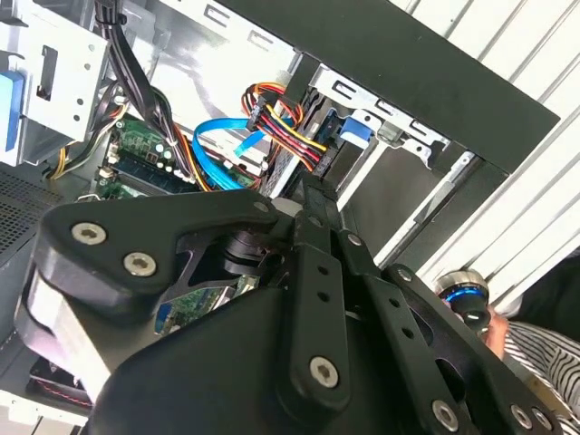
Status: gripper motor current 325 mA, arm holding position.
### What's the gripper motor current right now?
The gripper motor current is 325 mA.

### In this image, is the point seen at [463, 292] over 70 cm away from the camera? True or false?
false

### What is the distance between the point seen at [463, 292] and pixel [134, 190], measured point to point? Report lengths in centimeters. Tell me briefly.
Estimated: 40.4 cm.

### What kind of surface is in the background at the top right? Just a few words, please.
A white, ridged or slatted surface

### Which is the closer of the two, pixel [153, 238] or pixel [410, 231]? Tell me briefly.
Pixel [153, 238], it seems.

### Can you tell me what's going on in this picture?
A black robotic gripper is held over an open computer case with cables and a green circuit board inside, while a person in stripes is partly visible at the right.

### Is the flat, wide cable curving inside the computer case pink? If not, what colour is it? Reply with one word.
Blue

